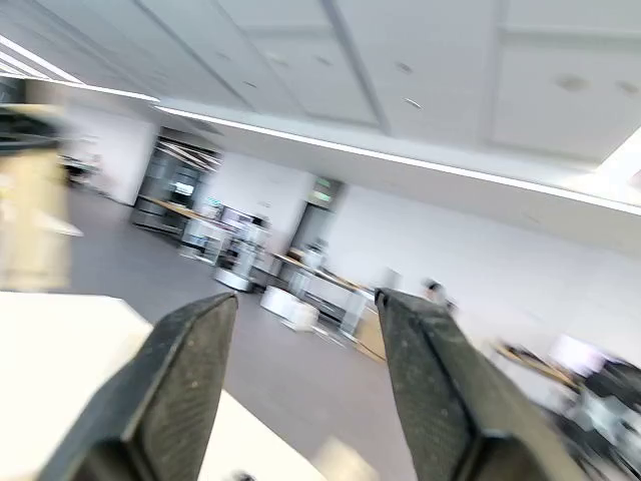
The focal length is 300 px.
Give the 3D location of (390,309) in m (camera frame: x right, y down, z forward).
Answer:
(0.021, 0.012, 0.086)

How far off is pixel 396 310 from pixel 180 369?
0.054 meters

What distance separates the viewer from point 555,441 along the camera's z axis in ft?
0.168

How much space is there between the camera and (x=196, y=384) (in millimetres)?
71

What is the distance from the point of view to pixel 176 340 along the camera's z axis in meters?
0.066

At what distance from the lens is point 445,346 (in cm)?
6.3

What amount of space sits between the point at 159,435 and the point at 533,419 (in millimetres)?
68

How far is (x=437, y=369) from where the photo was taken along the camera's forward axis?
2.41 inches

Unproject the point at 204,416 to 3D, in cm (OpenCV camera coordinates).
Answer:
(-2.8, 3.7, 7.5)

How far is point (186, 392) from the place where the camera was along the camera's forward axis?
0.216ft

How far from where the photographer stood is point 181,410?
64mm

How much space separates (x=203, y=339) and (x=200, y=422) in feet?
0.064

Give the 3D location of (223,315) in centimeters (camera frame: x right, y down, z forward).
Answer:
(-2.7, 1.4, 8.7)

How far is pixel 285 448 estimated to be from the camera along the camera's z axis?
1.617ft

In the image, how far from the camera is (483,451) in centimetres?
5.2
